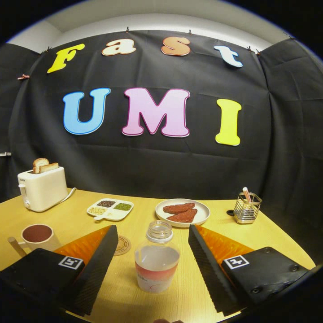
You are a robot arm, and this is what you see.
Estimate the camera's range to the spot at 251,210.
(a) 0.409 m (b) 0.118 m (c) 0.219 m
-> a
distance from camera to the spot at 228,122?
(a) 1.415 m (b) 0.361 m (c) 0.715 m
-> c
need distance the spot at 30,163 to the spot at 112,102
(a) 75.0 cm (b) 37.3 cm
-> a
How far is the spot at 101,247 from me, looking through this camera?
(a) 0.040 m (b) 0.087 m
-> b
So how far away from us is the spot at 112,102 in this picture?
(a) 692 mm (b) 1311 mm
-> a
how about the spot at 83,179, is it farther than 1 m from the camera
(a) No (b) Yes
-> a
